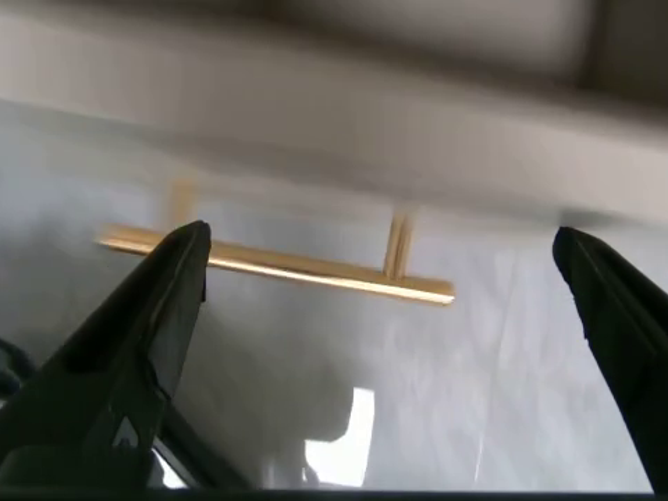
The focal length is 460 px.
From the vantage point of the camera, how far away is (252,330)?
0.644 metres

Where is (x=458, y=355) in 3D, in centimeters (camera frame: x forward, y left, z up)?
(65.8, -18.3, -15.4)

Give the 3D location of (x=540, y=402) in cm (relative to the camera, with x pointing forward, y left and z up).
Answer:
(66.0, -30.7, -22.6)

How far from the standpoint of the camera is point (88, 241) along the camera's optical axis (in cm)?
62.7

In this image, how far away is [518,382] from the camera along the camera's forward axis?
659mm

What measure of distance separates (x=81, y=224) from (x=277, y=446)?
41.0 centimetres

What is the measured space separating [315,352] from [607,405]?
443 mm

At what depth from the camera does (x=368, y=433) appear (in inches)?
25.83

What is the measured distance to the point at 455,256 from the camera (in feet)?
2.098

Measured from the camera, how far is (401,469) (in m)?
0.658

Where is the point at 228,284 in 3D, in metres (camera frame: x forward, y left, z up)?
(0.636, 0.144, -0.047)

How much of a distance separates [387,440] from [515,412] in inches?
7.62

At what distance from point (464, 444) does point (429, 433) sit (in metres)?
0.055

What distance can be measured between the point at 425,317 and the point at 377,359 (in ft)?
0.297

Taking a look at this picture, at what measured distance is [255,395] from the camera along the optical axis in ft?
2.138

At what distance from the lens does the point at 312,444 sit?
655 mm

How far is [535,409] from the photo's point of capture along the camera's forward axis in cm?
66.0

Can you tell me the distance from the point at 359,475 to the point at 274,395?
6.69 inches
